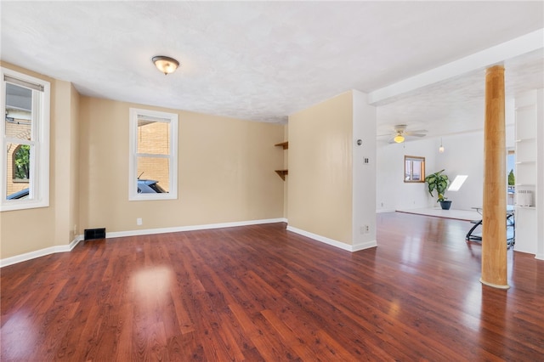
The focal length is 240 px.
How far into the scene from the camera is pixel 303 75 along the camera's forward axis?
10.7 feet

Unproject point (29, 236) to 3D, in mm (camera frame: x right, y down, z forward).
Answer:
(-3347, 768, 3297)

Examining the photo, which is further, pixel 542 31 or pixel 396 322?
pixel 542 31

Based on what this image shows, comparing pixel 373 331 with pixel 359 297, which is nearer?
pixel 373 331

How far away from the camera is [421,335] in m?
1.75

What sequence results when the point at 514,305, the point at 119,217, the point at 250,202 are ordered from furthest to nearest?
the point at 250,202
the point at 119,217
the point at 514,305

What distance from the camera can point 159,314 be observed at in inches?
78.4

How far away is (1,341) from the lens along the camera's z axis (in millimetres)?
1644

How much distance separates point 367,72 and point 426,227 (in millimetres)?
4380

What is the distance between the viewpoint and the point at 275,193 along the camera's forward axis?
20.4ft

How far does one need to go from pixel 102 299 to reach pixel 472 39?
173 inches

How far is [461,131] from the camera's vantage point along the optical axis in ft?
21.2

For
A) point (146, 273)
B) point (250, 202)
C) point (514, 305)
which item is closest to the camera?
point (514, 305)

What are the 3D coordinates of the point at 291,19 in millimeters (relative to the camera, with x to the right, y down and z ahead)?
(168, -1422, 2100)

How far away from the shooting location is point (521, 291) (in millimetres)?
2455

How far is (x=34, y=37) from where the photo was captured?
244 centimetres

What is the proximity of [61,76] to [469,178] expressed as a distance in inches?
470

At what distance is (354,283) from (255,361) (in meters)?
1.52

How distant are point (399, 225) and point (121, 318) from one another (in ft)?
19.5

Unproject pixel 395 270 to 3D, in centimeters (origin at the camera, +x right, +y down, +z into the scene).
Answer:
(155, 113, 300)

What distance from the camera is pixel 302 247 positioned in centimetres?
401

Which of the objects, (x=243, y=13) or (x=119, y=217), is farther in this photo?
(x=119, y=217)

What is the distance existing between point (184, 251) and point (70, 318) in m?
1.84
